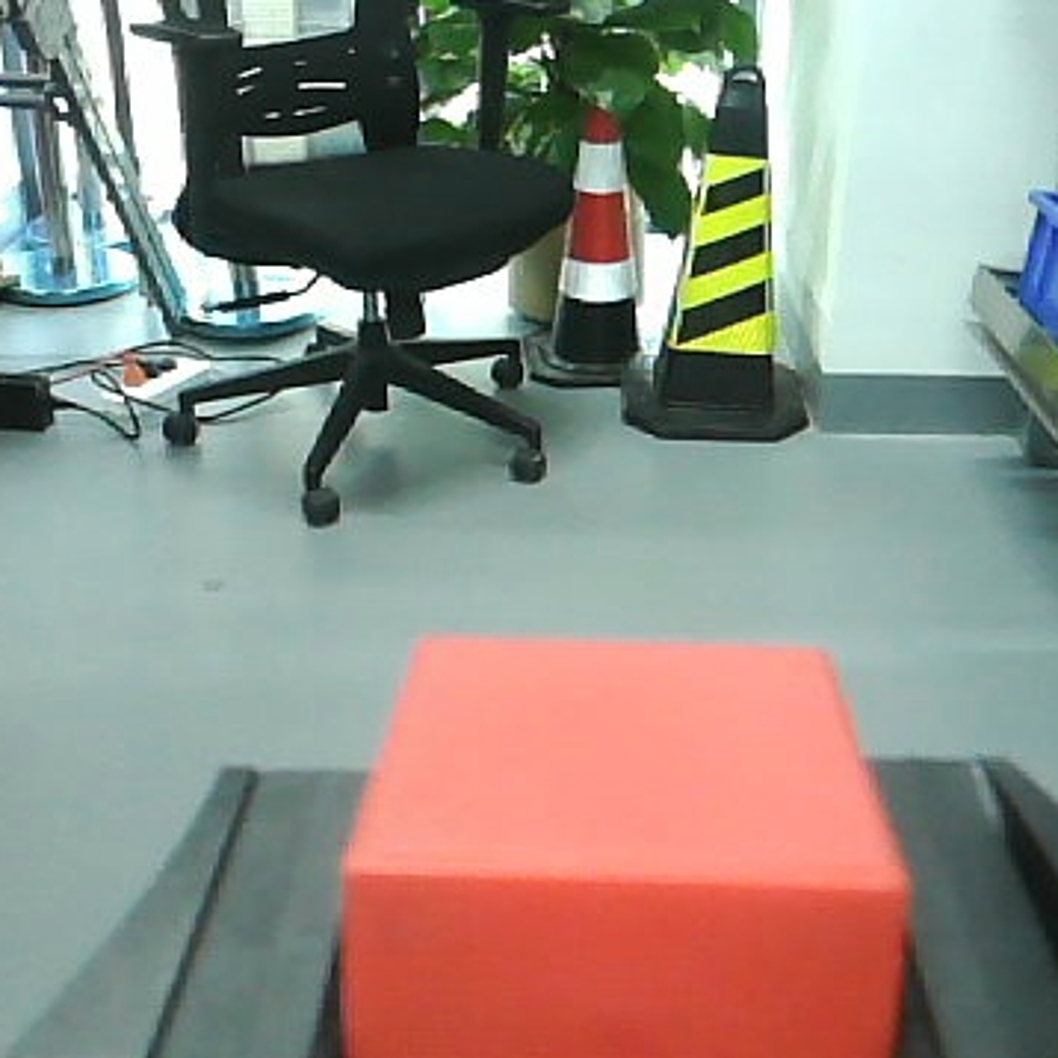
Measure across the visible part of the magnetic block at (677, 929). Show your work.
True span ≈ 3.3 cm
Opposite edges: (344, 929), (905, 929)
Apparent span = 905 − 344 = 561 px
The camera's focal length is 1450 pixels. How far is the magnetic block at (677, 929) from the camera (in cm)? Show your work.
Distance from the camera = focal length × true span ÷ apparent span = 1450 × 3.3 ÷ 561 = 8.5 cm
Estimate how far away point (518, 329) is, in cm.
300.1
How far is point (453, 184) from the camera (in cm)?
232.0
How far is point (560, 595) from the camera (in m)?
2.074
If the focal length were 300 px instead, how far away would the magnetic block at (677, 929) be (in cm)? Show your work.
Distance from the camera = focal length × true span ÷ apparent span = 300 × 3.3 ÷ 561 = 1.8 cm
